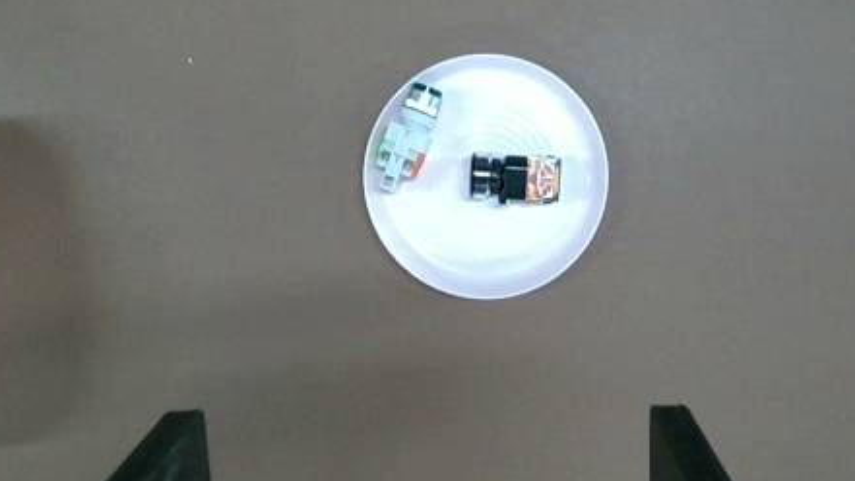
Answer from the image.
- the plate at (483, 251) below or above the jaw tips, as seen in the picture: above
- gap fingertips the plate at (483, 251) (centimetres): 41.7
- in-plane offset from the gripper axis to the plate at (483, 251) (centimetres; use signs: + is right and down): [1.9, 6.7]
